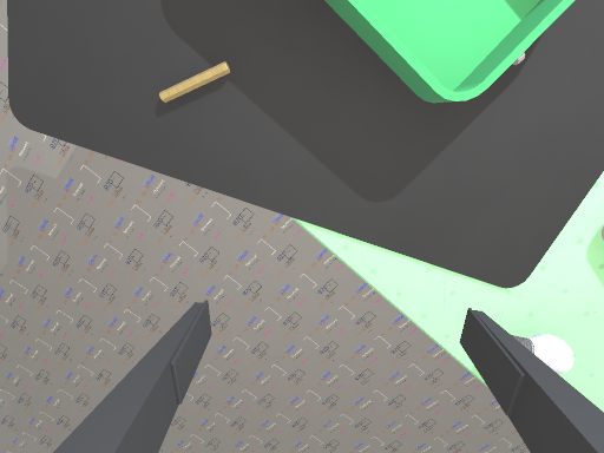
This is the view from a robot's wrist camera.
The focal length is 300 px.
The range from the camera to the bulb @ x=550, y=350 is 7.9 inches.
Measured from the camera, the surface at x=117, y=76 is 6.8 inches away.
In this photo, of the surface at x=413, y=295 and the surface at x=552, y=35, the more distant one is the surface at x=413, y=295.
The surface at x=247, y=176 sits 7.4 inches from the camera.
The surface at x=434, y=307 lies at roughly 8.5 inches from the camera.
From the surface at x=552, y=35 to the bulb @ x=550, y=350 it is 7.4 inches.
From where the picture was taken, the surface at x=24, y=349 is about 53.0 inches away.
